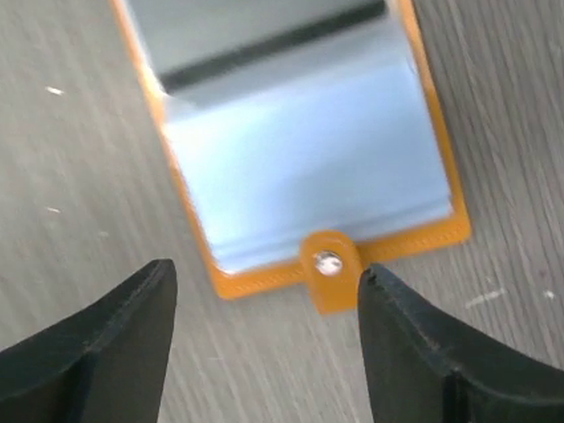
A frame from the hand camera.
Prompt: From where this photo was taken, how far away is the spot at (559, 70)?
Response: roughly 20.5 cm

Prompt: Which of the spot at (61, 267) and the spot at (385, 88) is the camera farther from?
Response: the spot at (61, 267)

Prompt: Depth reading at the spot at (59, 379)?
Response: roughly 7.3 cm

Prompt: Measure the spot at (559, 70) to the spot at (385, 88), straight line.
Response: roughly 6.3 cm

